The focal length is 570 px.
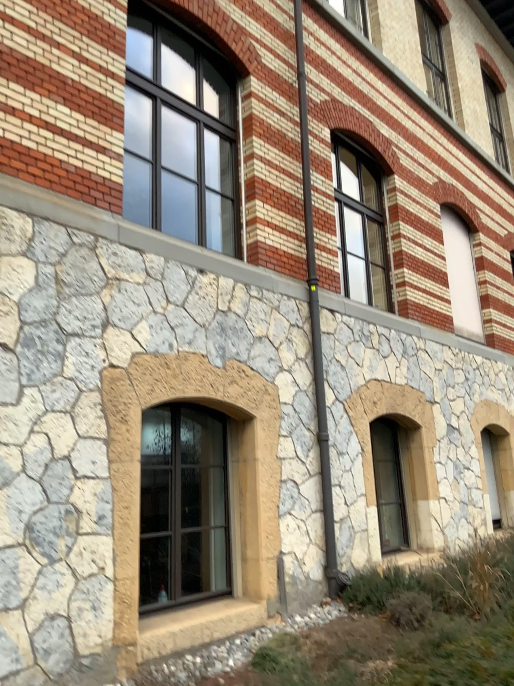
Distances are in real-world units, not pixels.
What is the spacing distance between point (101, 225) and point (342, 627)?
3.79 metres

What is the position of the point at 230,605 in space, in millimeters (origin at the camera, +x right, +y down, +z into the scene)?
(-223, 2343, 4918)

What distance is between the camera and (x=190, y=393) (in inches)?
190

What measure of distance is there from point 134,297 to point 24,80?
1.85 m

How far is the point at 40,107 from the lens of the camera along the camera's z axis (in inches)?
175

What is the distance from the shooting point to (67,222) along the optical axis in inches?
171

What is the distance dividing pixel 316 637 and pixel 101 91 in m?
4.85

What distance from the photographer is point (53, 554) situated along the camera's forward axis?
12.3 feet

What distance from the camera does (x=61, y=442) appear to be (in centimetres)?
393

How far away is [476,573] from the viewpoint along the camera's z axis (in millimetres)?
4410

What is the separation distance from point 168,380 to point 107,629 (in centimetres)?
188

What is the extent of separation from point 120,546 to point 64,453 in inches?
31.9

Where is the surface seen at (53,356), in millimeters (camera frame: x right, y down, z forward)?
(-1435, 147, 4016)

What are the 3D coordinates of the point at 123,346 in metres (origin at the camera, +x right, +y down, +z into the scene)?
(-1.06, 0.08, 4.51)

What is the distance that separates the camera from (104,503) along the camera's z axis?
409cm

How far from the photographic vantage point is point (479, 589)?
4355mm

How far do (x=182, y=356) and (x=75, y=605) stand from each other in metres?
2.07

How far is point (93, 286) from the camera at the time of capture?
14.4ft
